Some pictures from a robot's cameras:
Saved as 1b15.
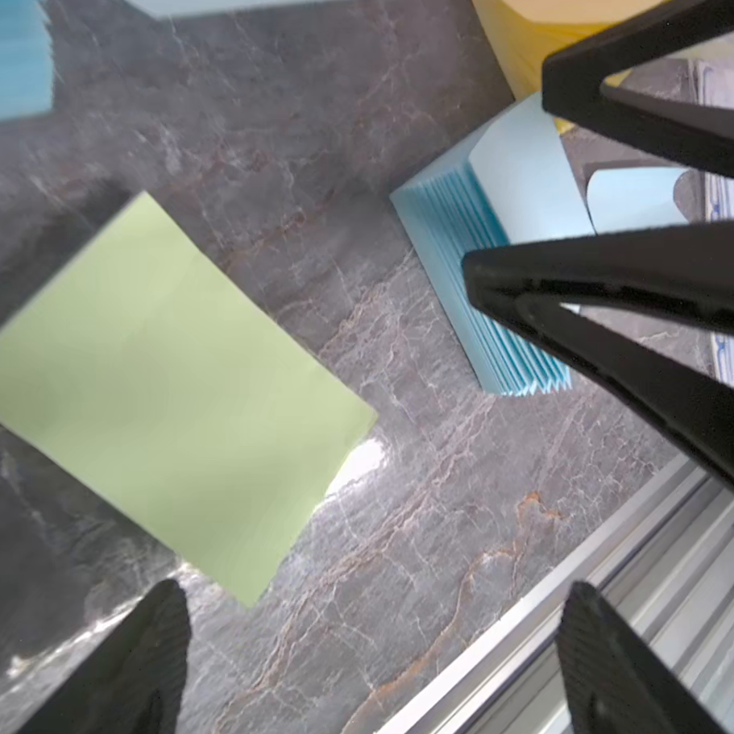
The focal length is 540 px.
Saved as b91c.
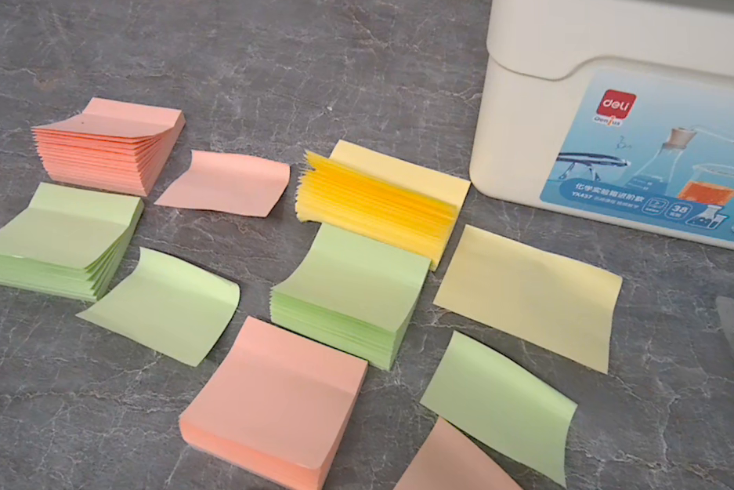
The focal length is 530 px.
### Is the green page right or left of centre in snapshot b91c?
Right

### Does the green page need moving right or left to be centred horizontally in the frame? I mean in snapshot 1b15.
Right

